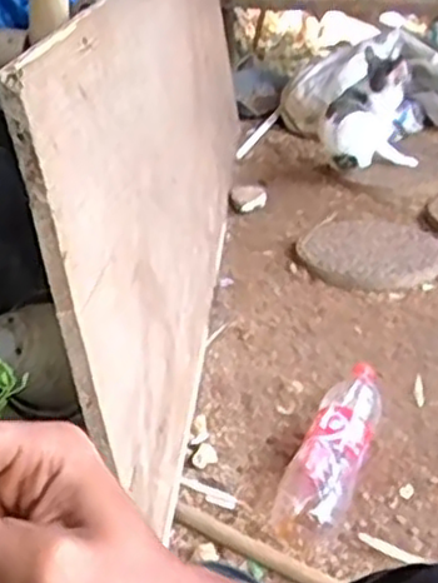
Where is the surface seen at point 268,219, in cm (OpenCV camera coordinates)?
(11.8, -17.2, 196.4)

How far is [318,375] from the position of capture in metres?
1.36

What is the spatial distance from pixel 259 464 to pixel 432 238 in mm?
818

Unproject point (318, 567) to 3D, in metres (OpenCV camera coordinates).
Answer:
(0.123, 0.342, 1.049)

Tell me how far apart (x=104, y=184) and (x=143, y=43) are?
1.228 ft

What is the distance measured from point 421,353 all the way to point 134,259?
1.995 feet

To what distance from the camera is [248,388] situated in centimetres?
133.6

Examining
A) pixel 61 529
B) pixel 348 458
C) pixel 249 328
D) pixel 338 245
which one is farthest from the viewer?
pixel 338 245

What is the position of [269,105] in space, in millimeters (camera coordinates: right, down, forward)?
(171, -629, 2762)

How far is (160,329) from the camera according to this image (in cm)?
110.7

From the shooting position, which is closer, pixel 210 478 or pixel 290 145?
pixel 210 478

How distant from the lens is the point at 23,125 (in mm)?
671

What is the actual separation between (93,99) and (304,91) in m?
1.65

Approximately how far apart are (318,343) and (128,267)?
1.870ft

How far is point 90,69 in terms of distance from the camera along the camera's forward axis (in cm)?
87.7

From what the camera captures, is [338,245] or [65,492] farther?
[338,245]

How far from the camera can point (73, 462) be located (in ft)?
0.93

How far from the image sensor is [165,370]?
1.10 m

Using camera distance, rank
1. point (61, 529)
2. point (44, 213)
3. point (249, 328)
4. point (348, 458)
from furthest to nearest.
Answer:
point (249, 328), point (348, 458), point (44, 213), point (61, 529)

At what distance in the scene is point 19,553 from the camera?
0.26 m

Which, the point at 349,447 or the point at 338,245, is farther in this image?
the point at 338,245

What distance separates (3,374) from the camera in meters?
0.63

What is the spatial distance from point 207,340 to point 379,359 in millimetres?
295
